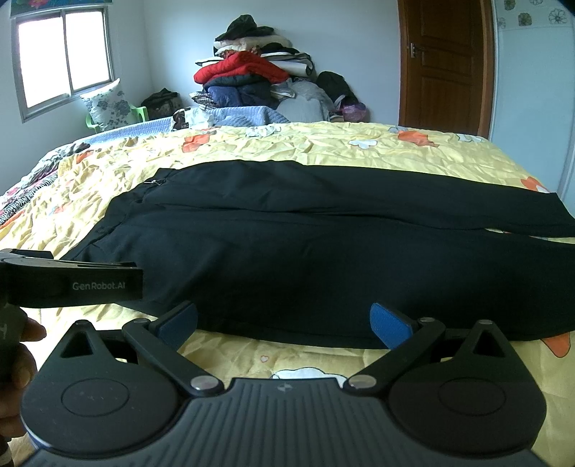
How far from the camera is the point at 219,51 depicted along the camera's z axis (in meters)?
1.859

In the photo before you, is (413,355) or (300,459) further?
(413,355)

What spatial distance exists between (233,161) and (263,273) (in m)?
0.277

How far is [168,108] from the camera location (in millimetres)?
2455

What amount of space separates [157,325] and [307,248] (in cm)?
20.9

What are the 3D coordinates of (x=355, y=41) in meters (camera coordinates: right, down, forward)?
(0.626, -1.817, 1.864)

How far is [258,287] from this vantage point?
0.808 feet

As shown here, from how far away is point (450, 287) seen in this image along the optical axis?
8.52 inches

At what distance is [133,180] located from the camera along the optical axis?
51.0 centimetres

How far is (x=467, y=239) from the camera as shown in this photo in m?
0.266

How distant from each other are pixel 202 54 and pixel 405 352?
10.122 ft

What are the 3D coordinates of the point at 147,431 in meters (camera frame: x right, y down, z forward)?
(-0.027, 0.036, 0.037)

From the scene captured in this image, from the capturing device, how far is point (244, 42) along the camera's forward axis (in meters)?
1.698

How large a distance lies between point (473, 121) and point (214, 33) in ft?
8.951

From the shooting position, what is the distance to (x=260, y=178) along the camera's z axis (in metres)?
0.381

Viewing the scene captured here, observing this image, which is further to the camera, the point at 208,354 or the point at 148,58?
the point at 148,58

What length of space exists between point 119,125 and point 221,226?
233.5cm

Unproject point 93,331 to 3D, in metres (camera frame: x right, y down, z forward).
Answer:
(-0.065, 0.030, 0.069)

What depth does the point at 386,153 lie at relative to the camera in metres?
0.505

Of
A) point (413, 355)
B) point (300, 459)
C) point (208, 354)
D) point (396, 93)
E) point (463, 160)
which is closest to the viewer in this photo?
point (300, 459)

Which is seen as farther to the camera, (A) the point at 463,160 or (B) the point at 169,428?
(A) the point at 463,160

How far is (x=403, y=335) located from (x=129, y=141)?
39.81 inches

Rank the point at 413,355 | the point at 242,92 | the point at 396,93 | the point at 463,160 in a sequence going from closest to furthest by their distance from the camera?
the point at 413,355, the point at 463,160, the point at 242,92, the point at 396,93
